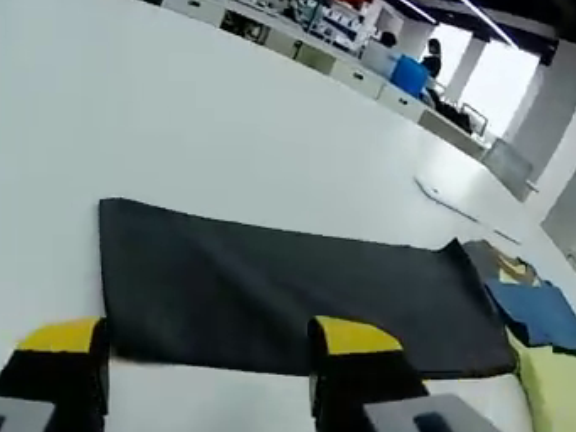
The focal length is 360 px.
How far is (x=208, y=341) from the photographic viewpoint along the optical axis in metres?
0.142

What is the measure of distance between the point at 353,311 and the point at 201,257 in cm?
9.5

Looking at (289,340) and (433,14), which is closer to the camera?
(289,340)

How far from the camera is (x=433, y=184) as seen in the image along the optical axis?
54.0cm

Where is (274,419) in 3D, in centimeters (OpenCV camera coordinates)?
(-0.1, 8.3, 12.8)

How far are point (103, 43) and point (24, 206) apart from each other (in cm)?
33.7

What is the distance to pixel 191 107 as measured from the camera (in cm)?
32.8

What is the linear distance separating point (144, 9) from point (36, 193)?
726mm

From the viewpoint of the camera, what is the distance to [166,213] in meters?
0.189

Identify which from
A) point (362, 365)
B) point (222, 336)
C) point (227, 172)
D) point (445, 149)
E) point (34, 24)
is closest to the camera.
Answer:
point (362, 365)

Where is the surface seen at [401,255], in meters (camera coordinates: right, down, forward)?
(0.097, 0.035, 0.291)

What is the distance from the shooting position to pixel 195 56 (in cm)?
49.0

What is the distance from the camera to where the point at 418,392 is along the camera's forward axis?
0.079m

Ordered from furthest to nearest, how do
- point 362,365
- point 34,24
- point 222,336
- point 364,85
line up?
1. point 364,85
2. point 34,24
3. point 222,336
4. point 362,365

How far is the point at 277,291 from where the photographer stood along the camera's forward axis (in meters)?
0.187

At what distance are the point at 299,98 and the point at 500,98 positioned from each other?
558.0 centimetres

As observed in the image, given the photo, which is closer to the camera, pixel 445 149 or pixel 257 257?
pixel 257 257

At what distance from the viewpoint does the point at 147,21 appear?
582 millimetres

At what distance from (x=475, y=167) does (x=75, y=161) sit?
1.139 m

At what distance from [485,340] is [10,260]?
0.323 metres

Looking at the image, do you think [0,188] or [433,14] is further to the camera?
[433,14]

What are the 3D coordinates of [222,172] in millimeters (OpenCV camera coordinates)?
(-48, -32, 256)

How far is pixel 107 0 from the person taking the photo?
0.617 m
